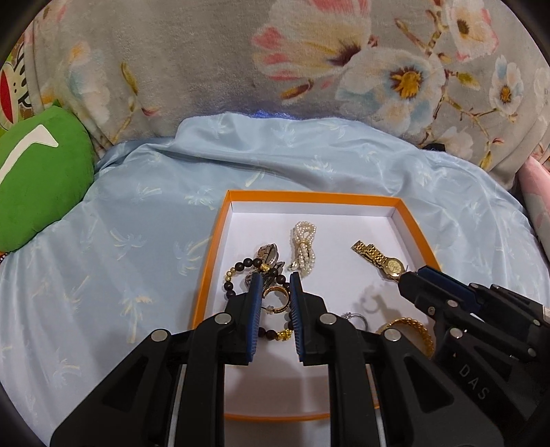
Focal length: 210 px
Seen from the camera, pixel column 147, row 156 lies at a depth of 30 centimeters.
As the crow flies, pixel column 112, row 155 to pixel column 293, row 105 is 38 centimeters.
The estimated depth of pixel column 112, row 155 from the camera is 33 centimeters.
